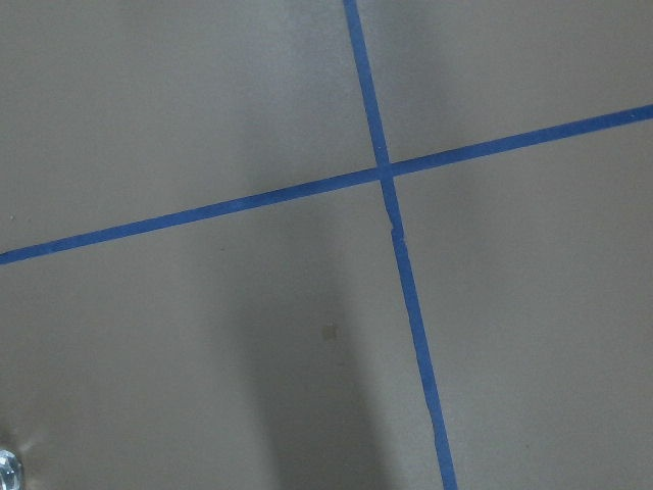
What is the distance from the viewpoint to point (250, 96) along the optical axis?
0.379 metres

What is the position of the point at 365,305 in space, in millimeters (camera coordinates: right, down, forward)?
(29, 48, 362)

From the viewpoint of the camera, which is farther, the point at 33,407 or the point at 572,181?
the point at 33,407

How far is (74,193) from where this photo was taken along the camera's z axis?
399mm

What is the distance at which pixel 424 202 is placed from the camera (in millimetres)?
358

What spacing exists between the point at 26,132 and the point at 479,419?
0.440 meters

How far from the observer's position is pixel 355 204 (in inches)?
14.37

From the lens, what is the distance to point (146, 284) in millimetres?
388

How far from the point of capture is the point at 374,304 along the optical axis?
361 millimetres

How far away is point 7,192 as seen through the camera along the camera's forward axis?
16.09 inches

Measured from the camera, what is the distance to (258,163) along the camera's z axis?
0.377 m

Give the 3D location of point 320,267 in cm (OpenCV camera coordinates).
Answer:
(-0.5, 1.9, 36.8)

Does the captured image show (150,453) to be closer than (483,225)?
No

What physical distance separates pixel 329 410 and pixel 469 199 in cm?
19.3

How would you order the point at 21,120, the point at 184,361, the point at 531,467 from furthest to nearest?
1. the point at 21,120
2. the point at 184,361
3. the point at 531,467

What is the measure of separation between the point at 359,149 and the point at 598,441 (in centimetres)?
27.4

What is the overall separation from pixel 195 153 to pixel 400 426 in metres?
0.268

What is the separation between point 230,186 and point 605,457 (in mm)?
344

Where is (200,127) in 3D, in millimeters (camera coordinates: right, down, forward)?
(-104, -95, 385)

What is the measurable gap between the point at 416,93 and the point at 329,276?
15.5 centimetres

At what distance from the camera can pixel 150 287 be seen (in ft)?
1.271

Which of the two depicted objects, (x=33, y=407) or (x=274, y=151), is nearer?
(x=274, y=151)

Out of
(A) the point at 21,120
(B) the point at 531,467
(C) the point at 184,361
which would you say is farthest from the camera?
(A) the point at 21,120
